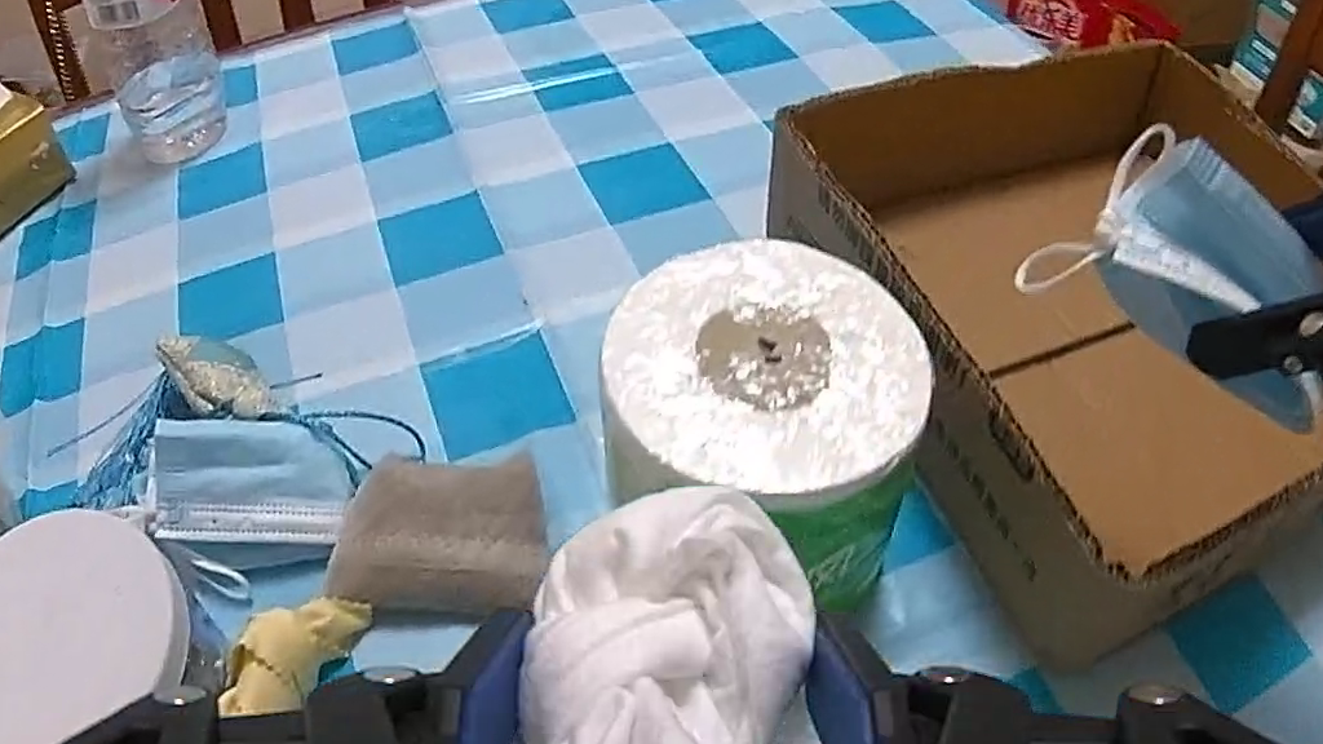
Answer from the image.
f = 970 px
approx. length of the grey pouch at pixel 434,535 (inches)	3.0
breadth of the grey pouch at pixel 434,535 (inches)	2.1
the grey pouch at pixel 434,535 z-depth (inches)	13.0
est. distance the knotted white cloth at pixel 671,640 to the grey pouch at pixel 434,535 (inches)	8.4
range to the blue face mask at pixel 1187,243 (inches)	9.2
